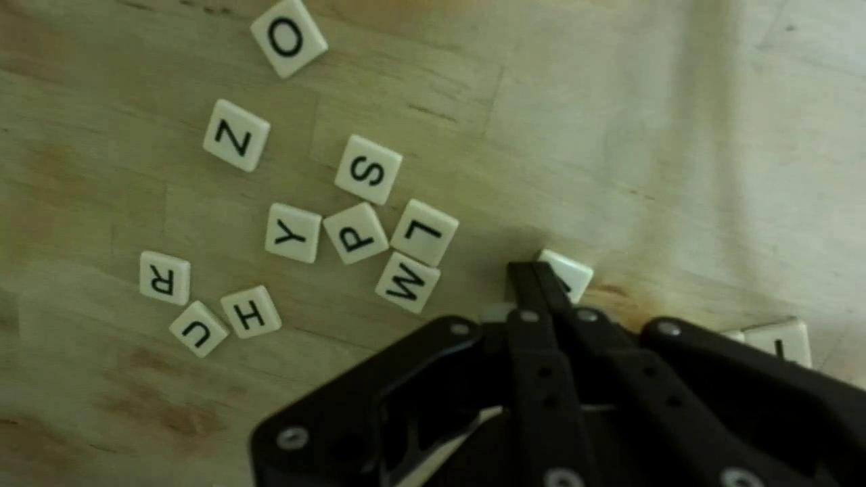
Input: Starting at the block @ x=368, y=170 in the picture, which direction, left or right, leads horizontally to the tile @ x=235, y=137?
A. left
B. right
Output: A
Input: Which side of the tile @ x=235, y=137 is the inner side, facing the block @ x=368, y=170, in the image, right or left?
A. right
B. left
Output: A
